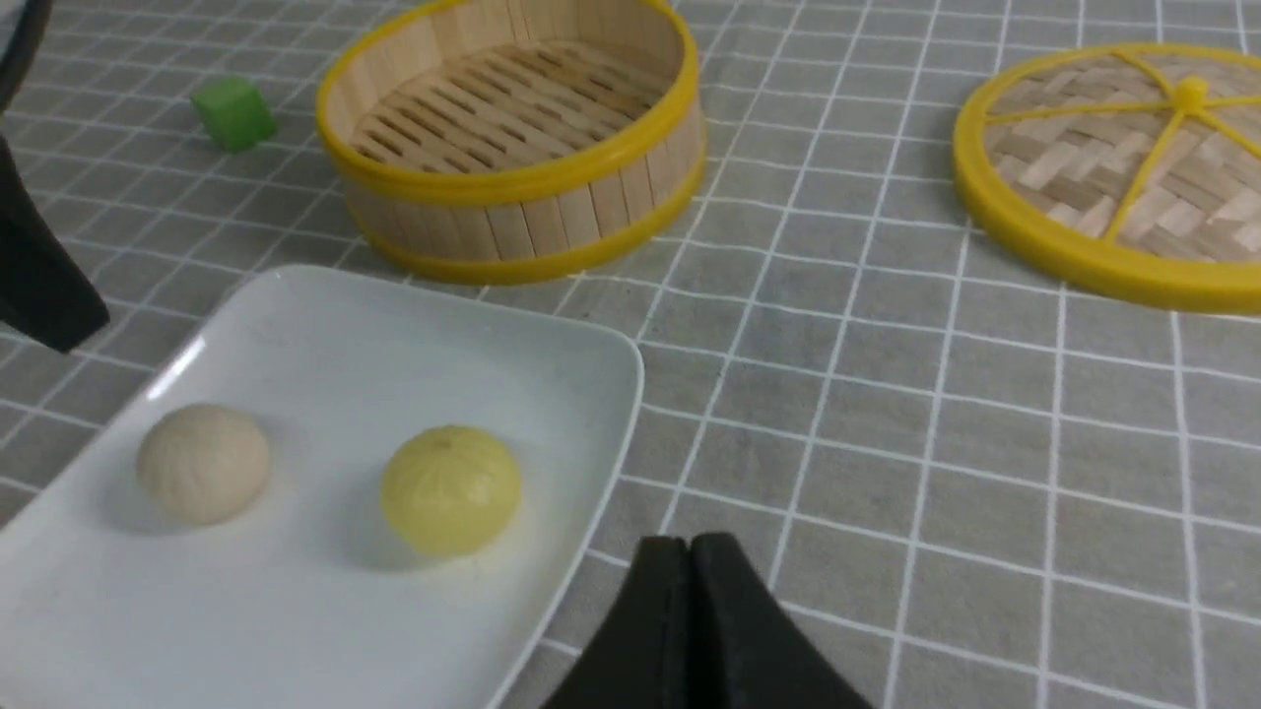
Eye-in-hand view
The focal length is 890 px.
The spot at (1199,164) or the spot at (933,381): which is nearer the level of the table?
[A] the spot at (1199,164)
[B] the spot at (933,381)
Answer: [B]
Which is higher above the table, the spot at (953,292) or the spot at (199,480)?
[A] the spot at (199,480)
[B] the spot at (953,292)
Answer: [A]
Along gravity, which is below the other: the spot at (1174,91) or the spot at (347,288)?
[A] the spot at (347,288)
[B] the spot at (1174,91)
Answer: [A]
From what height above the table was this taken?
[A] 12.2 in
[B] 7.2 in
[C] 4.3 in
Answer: [A]
